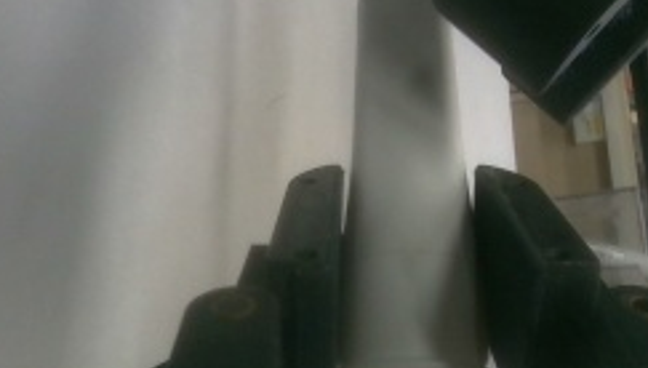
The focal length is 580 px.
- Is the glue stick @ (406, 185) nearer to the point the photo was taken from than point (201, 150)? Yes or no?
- Yes
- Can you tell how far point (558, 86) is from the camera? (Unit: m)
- 0.143 m
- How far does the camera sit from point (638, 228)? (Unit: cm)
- 29.4 cm
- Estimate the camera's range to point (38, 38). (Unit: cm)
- 12.0 cm
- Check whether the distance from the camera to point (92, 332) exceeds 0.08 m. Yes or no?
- Yes
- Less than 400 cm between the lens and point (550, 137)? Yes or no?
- Yes
